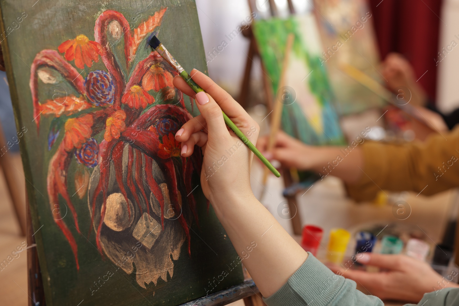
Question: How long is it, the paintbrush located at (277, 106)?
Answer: 26.2 cm

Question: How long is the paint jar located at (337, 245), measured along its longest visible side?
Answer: 4.3 cm

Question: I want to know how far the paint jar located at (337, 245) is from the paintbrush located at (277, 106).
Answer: 25.1 cm

